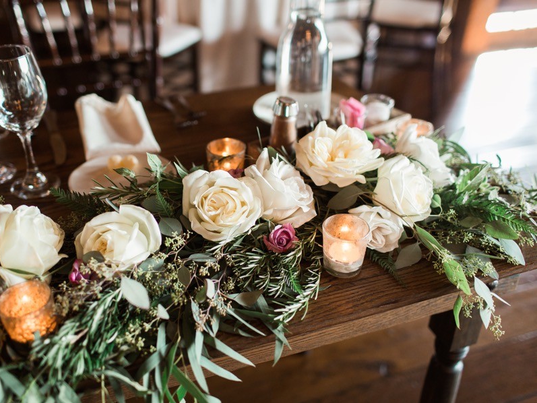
1. Which is farther out, the white folded napkin or the glass candle holder @ (344, 244)?
The white folded napkin
2. Not the length, the width: how wide is the glass candle holder @ (344, 244) (mm)? A rough figure will do. Don't use digits.
Forty-eight millimetres
3. What's the end-to-end length of the glass candle holder @ (344, 244) (mm)? A rough figure will do. Don't use digits.
Seventy-one millimetres
